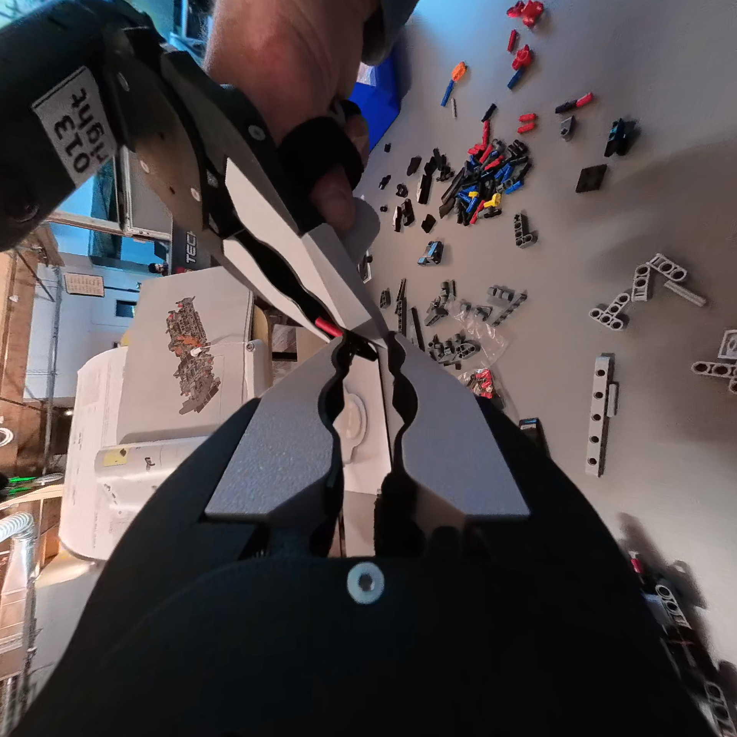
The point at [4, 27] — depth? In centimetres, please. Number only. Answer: 10.7
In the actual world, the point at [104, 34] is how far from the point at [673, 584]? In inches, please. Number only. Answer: 15.6
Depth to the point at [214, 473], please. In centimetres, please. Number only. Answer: 7.1
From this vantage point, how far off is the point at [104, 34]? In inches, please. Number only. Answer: 4.6
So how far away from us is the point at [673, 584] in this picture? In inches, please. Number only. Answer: 7.6
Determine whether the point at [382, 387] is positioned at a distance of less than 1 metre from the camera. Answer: yes
